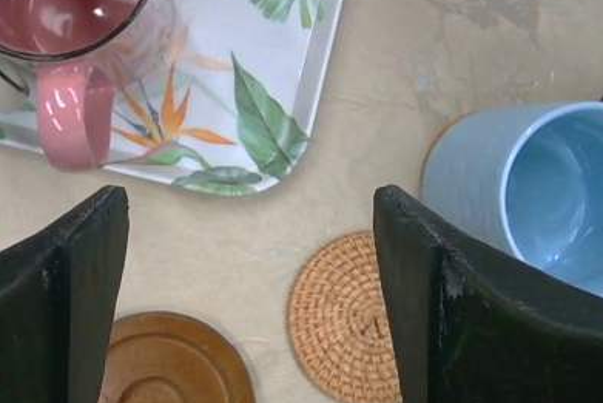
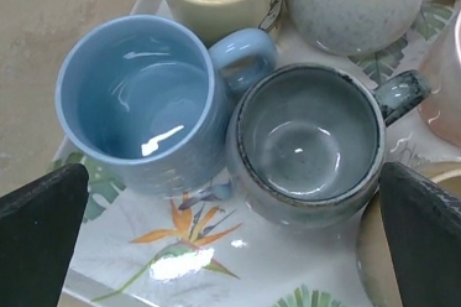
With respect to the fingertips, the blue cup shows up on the left side of the frame.
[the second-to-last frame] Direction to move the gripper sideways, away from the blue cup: left.
